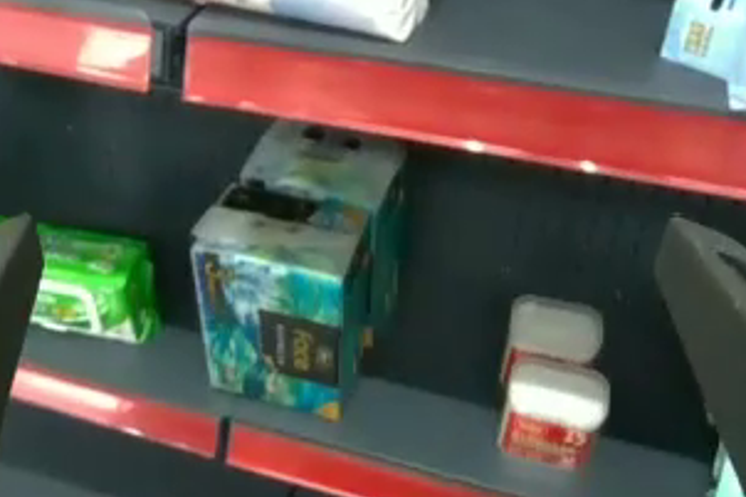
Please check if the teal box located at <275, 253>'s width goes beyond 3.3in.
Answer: yes
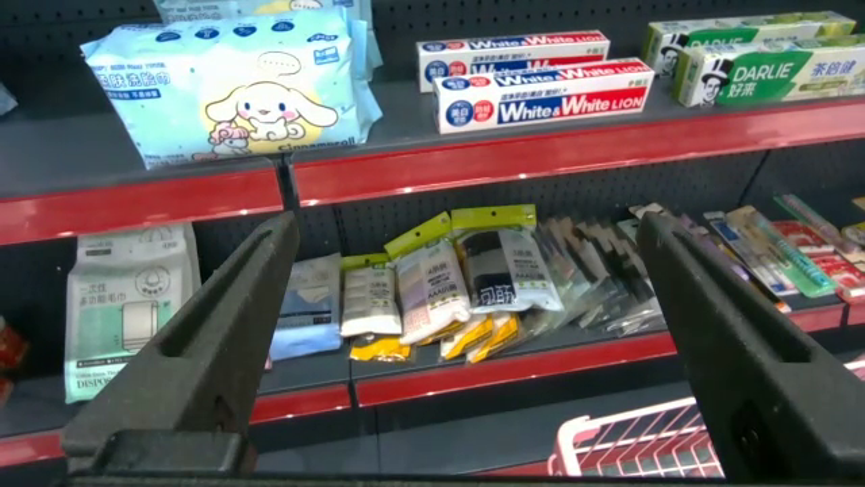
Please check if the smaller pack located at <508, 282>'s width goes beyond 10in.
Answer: no
